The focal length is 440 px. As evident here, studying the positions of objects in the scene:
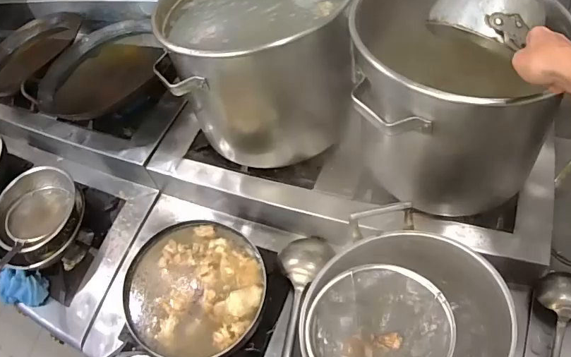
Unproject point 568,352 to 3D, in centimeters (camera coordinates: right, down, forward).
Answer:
(49.5, 33.0, 61.8)

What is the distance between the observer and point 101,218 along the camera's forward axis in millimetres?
1021

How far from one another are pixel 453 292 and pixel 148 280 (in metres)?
0.55

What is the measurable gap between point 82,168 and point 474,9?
3.318ft

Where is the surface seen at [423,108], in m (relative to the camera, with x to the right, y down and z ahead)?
(0.182, -0.093, 0.551)

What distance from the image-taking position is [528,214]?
2.345 feet

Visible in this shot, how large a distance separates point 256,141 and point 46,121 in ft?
2.22

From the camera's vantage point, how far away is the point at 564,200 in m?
0.78

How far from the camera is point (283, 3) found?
71.7 cm

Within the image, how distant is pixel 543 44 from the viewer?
0.38 metres

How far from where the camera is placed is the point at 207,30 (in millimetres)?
706

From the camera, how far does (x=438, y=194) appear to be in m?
0.75

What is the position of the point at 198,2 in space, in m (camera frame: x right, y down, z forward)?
(-0.175, -0.330, 0.769)

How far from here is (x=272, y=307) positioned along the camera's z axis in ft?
2.66

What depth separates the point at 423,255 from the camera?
2.124 feet
